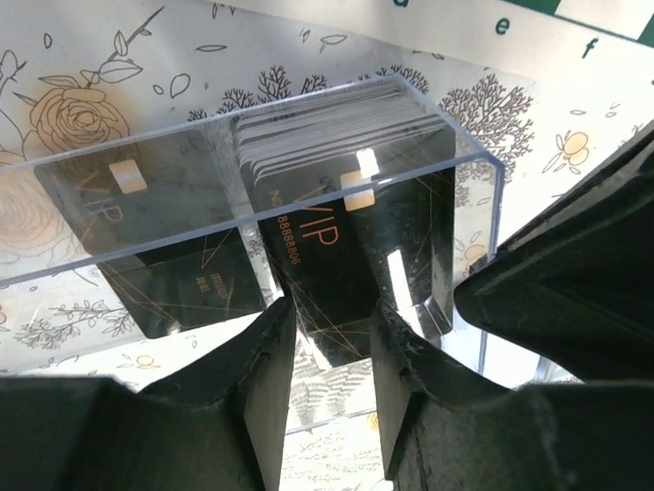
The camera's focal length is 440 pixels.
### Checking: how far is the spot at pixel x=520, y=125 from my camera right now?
0.165 metres

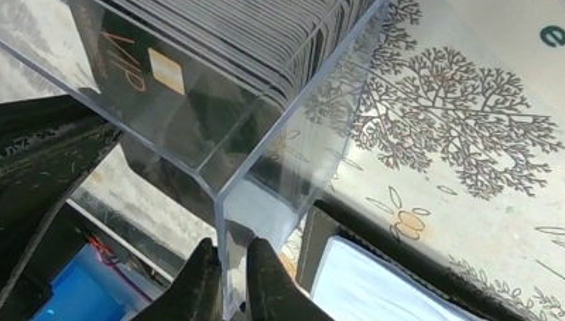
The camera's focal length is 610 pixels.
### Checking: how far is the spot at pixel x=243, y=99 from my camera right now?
0.119 metres

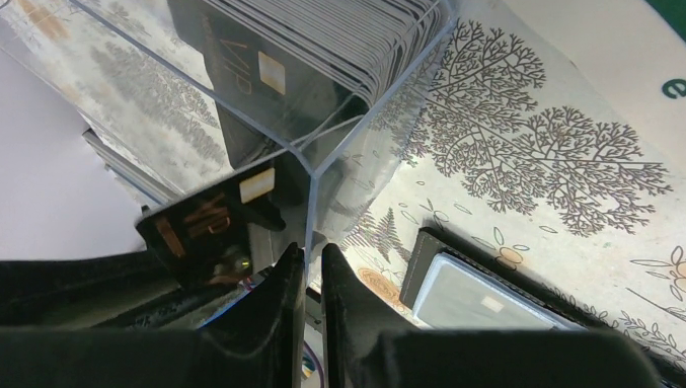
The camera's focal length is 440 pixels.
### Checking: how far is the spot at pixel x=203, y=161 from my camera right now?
0.353 metres

